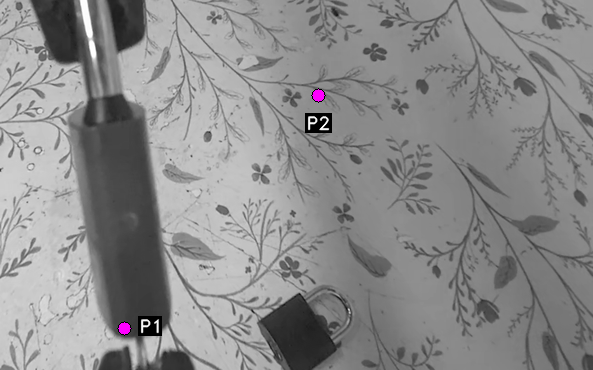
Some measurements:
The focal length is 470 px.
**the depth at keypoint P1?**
Maybe 7.8 cm.

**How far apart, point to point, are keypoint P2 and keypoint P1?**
approx 29.2 cm

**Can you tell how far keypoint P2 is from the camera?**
Approximately 35.5 cm.

